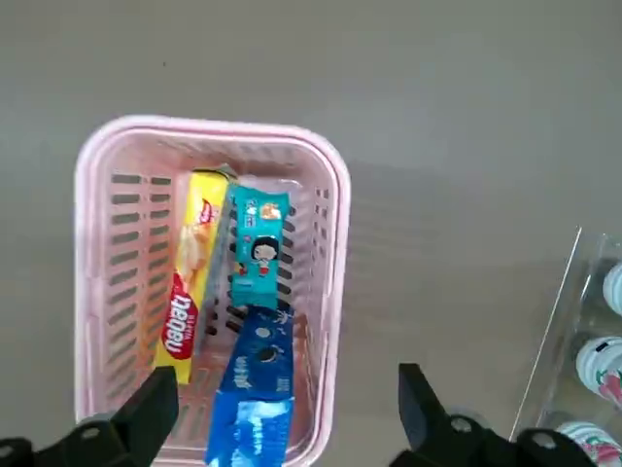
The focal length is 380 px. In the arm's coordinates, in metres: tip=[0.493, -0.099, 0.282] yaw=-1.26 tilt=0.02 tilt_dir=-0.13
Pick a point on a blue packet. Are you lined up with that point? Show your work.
Blue packet: pixel (254, 395)
Going straight down, the gripper lands at: (303, 260)
Offset right in the image ≈ -0.032 m
Offset up in the image ≈ -0.067 m
Image right, in the arm's axes = (cos(yaw), sin(yaw)) = (cos(-1.26), sin(-1.26)) = (0.306, -0.952)
Image up, in the arm's axes = (-sin(yaw), cos(yaw)) = (0.952, 0.306)
Move = offset right · image right + offset up · image up = -0.032 · (0.306, -0.952) + (-0.067) · (0.952, 0.306) = (-0.074, 0.010) m
New position = tip + move = (0.493, -0.099) + (-0.074, 0.010) = (0.419, -0.089) m
Length of the move = √((-0.074)² + 0.010²) = 0.075 m
Lined up (within 0.02 m)? 0.075 ≥ 0.02, so no
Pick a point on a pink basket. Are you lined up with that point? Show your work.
Pink basket: pixel (330, 254)
Going straight down, the gripper lands at: (303, 260)
Offset right in the image ≈ 0.024 m
Offset up in the image ≈ 0.029 m
Image right, in the arm's axes = (cos(yaw), sin(yaw)) = (cos(-1.26), sin(-1.26)) = (0.306, -0.952)
Image up, in the arm's axes = (-sin(yaw), cos(yaw)) = (0.952, 0.306)
Move = offset right · image right + offset up · image up = 0.024 · (0.306, -0.952) + 0.029 · (0.952, 0.306) = (0.035, -0.014) m
New position = tip + move = (0.493, -0.099) + (0.035, -0.014) = (0.528, -0.113) m
Length of the move = √(0.035² + (-0.014)²) = 0.038 m
Lined up (within 0.02 m)? 0.038 ≥ 0.02, so no
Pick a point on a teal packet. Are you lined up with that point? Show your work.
Teal packet: pixel (258, 247)
Going straight down, the gripper lands at: (303, 260)
Offset right in the image ≈ -0.046 m
Offset up in the image ≈ 0.020 m
Image right, in the arm's axes = (cos(yaw), sin(yaw)) = (cos(-1.26), sin(-1.26)) = (0.306, -0.952)
Image up, in the arm's axes = (-sin(yaw), cos(yaw)) = (0.952, 0.306)
Move = offset right · image right + offset up · image up = -0.046 · (0.306, -0.952) + 0.020 · (0.952, 0.306) = (0.005, 0.050) m
New position = tip + move = (0.493, -0.099) + (0.005, 0.050) = (0.498, -0.049) m
Length of the move = √(0.005² + 0.050²) = 0.050 m
Lined up (within 0.02 m)? 0.050 ≥ 0.02, so no
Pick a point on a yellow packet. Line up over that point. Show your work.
Yellow packet: pixel (188, 304)
Going straight down, the gripper lands at: (303, 260)
Offset right in the image ≈ -0.102 m
Offset up in the image ≈ -0.023 m
Image right, in the arm's axes = (cos(yaw), sin(yaw)) = (cos(-1.26), sin(-1.26)) = (0.306, -0.952)
Image up, in the arm's axes = (-sin(yaw), cos(yaw)) = (0.952, 0.306)
Move = offset right · image right + offset up · image up = -0.102 · (0.306, -0.952) + (-0.023) · (0.952, 0.306) = (-0.053, 0.090) m
New position = tip + move = (0.493, -0.099) + (-0.053, 0.090) = (0.440, -0.009) m
Length of the move = √((-0.053)² + 0.090²) = 0.104 m
Lined up already (within 0.02 m)? 0.104 ≥ 0.02, so no
